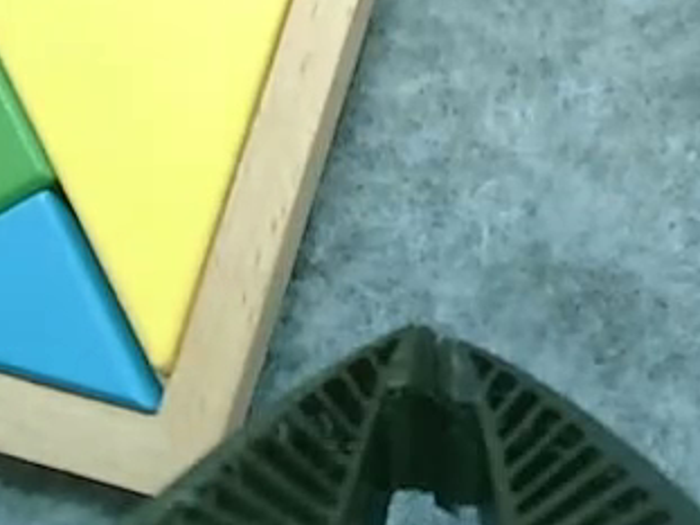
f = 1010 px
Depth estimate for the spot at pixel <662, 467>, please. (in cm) 13.4
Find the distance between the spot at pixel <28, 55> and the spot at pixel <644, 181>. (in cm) 8.6
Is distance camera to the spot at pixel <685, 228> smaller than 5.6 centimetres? no
